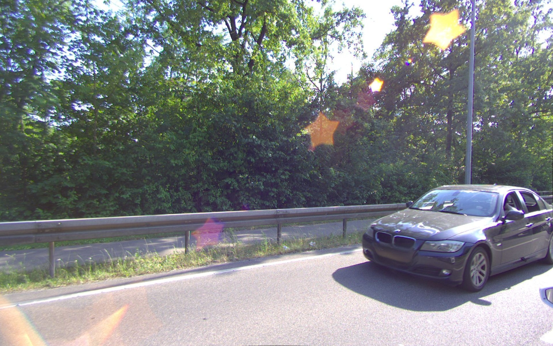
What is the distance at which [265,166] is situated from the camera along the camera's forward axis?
10659mm

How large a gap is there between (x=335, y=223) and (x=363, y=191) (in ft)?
12.8

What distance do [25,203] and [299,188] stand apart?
346 inches

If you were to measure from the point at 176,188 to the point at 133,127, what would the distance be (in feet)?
7.54

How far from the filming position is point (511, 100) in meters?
15.8

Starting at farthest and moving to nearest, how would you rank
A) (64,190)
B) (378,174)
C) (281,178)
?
1. (378,174)
2. (281,178)
3. (64,190)

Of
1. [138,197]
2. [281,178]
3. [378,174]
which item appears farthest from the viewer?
[378,174]

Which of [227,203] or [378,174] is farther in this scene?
[378,174]

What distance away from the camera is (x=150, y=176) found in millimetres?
8636

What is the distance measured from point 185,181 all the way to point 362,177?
7.74 m

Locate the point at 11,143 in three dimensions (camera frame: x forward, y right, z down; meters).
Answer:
(6.68, -6.29, -0.72)

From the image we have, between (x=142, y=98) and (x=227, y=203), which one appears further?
(x=142, y=98)

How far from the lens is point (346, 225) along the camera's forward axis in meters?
7.75

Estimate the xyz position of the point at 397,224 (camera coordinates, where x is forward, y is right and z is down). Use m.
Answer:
(8.44, 3.54, 1.40)

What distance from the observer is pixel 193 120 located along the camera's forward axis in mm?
10024

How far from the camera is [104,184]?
7526 mm

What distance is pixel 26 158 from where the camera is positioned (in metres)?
7.43

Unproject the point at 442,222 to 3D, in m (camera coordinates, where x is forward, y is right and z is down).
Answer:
(5.68, 3.28, 0.91)

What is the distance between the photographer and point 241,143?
10.7 m

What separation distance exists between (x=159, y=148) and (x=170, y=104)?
9.21 ft

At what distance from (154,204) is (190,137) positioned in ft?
7.14

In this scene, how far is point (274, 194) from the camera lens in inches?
443

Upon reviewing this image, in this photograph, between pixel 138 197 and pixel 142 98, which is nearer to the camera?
pixel 138 197
